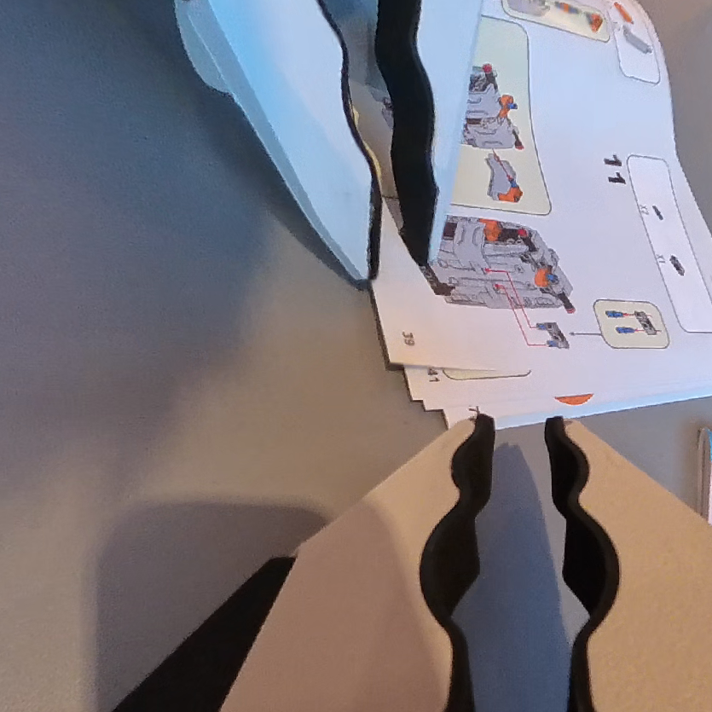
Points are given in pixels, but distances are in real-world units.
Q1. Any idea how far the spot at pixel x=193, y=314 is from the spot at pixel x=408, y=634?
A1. ~114 millimeters

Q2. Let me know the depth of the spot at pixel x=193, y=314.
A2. ~178 millimeters

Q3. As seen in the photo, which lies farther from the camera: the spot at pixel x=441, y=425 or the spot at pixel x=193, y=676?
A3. The spot at pixel x=441, y=425

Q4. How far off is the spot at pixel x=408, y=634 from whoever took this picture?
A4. ~79 millimeters

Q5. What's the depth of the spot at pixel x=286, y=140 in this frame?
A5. ~166 millimeters

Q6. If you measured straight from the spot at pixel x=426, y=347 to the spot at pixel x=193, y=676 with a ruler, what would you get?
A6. ~119 millimeters

